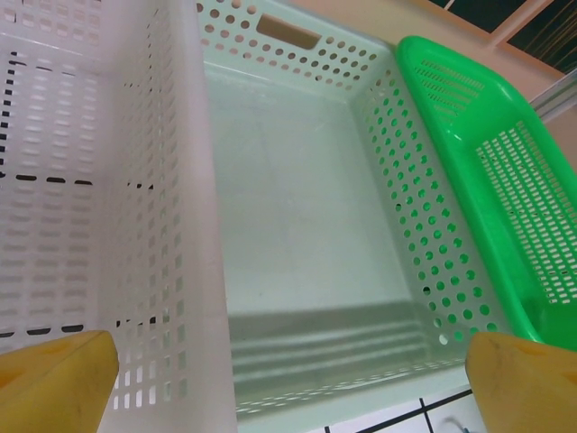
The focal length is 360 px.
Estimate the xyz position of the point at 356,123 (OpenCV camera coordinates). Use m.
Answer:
(0.084, -0.115, 0.430)

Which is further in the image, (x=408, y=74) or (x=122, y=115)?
(x=408, y=74)

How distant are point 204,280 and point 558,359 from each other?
11.8 cm

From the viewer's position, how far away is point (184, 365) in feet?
0.456

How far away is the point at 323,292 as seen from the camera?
299 mm

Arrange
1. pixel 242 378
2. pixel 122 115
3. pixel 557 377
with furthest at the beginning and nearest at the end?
1. pixel 122 115
2. pixel 242 378
3. pixel 557 377

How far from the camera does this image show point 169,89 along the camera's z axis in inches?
7.91

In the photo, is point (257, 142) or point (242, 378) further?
point (257, 142)

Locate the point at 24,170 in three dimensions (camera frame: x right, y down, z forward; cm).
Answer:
(-16.8, -3.1, 22.7)

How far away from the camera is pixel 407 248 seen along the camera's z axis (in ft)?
1.162

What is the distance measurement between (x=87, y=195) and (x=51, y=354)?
0.616 ft

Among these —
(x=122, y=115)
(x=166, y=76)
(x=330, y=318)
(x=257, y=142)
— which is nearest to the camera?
(x=166, y=76)

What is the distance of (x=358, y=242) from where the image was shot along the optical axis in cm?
34.6

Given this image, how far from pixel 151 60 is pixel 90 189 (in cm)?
9.6

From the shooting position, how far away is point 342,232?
0.341m

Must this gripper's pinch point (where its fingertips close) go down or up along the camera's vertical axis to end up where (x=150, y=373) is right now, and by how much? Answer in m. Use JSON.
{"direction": "down", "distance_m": 0.035}

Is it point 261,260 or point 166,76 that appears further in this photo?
point 261,260

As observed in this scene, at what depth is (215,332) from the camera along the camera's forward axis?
0.139 metres

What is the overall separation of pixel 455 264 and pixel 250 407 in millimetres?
215

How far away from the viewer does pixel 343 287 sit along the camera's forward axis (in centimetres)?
31.2

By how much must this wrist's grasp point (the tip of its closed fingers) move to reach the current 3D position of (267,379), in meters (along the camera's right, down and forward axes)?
(-0.015, 0.076, 0.150)

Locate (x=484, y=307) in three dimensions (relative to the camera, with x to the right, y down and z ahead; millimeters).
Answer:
(160, 72, 287)

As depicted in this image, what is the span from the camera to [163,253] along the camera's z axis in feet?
0.546

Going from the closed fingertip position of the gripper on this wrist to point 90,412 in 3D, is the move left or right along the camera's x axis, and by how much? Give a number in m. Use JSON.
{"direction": "left", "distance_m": 0.048}

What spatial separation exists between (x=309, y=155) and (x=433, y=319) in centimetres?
19.7

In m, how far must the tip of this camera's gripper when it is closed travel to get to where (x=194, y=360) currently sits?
0.057

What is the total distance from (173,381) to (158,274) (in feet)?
0.161
